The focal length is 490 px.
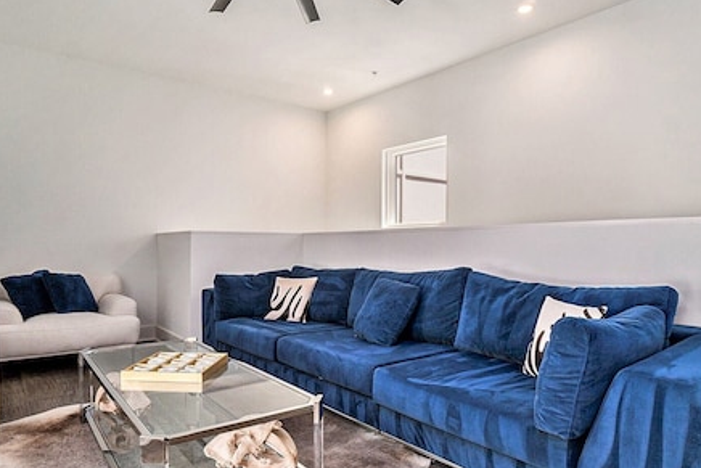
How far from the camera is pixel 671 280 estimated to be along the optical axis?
2.52 metres

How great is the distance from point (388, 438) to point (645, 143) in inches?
103

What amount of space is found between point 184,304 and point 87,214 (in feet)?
4.31

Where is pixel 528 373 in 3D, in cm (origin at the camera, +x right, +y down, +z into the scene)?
(83, 65, 227)

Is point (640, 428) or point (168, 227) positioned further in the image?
point (168, 227)

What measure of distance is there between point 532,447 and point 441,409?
0.43 meters

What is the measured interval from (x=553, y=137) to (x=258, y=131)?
3320mm

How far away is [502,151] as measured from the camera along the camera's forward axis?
4.24 metres

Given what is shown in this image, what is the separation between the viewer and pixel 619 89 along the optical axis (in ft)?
11.4

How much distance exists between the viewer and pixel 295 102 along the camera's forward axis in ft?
19.5

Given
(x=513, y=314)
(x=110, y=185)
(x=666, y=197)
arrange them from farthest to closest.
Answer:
(x=110, y=185), (x=666, y=197), (x=513, y=314)

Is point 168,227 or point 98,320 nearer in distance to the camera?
point 98,320

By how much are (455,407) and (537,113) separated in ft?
9.20

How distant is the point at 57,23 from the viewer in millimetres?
3928

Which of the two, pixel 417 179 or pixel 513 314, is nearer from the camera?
pixel 513 314

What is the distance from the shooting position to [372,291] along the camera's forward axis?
3.23 metres

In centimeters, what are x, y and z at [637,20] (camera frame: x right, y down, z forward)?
(196, -146, 338)

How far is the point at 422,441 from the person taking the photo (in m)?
2.25

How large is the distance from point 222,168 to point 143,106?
997mm

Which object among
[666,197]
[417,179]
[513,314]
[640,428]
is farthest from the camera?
[417,179]

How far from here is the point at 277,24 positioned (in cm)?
388

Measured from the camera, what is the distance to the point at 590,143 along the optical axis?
3.65 m

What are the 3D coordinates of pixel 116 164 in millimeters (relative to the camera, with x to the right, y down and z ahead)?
(-2315, -680, 4924)
